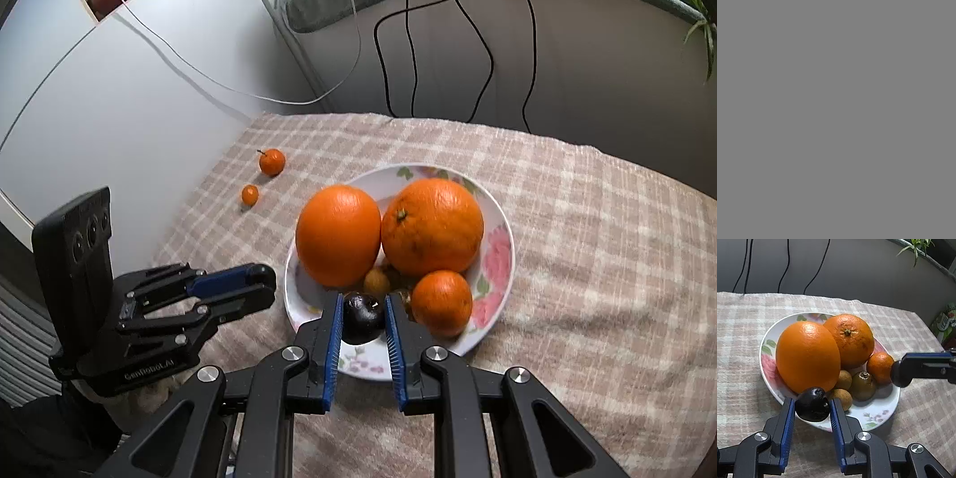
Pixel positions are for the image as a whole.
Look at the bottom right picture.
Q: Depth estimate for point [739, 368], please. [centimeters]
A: 18.3 centimeters
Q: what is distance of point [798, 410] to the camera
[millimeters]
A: 112 millimeters
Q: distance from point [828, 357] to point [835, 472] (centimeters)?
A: 11.2 centimeters
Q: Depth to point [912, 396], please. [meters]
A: 0.255 meters
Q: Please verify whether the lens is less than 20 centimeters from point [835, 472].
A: yep
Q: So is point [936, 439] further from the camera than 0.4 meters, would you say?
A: nope
